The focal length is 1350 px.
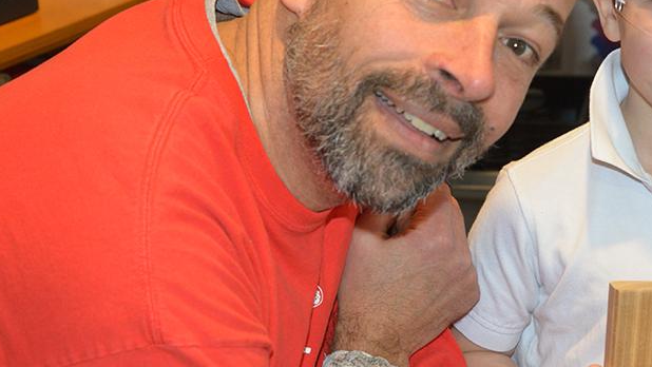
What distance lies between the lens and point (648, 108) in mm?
1423

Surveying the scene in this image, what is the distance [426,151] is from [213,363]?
0.29m

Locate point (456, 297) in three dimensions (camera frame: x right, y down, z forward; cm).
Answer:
(13, 12, 135)

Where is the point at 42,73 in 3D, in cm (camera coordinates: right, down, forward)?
(-24, -9, 115)

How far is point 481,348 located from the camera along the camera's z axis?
1.44 metres

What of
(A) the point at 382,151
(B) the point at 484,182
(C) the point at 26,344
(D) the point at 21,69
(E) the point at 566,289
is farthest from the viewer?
(B) the point at 484,182

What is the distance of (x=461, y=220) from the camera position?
1.43 meters

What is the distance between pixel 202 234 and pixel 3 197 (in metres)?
0.15

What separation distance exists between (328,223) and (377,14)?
226 mm

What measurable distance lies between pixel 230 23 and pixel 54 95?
0.25m

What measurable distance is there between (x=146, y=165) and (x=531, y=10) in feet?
1.20

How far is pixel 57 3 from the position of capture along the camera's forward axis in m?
2.33

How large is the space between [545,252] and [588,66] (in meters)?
2.02

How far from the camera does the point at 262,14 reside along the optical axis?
1244mm

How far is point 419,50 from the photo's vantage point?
1.13 m

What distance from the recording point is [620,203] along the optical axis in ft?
4.55

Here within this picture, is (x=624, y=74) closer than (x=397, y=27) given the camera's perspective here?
No

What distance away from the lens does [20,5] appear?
225cm

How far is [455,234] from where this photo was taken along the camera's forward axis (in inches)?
53.6

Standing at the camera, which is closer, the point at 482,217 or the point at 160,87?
the point at 160,87

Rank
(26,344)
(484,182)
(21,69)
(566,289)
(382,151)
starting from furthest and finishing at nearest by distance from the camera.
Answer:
(484,182) > (21,69) > (566,289) > (382,151) > (26,344)

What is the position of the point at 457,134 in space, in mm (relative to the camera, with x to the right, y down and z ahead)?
(113, -42, 1156)
